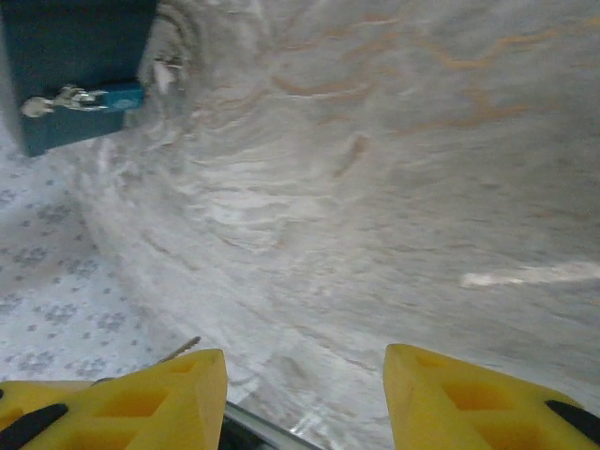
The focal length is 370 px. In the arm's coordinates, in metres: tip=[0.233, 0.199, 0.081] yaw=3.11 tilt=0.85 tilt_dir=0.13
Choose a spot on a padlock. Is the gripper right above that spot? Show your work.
Padlock: at (94, 96)
Going straight down, the gripper lands at: (443, 254)
Gap right in the image: about -0.227 m
Gap up in the image: about 0.029 m
Image right, in the arm's axes = (cos(yaw), sin(yaw)) = (cos(3.11), sin(3.11)) = (-1.000, 0.032)
Image up, in the arm's axes = (-sin(yaw), cos(yaw)) = (-0.032, -1.000)
Move = gap right * image right + gap up * image up = -0.227 * (-1.000, 0.032) + 0.029 * (-0.032, -1.000) = (0.226, -0.036) m
Target = tip + move = (0.233, 0.199) + (0.226, -0.036) = (0.459, 0.163) m
Length of the move = sqrt(0.226^2 + (-0.036)^2) = 0.229 m
Lined up (within 0.02 m)? 0.229 >= 0.02, so no
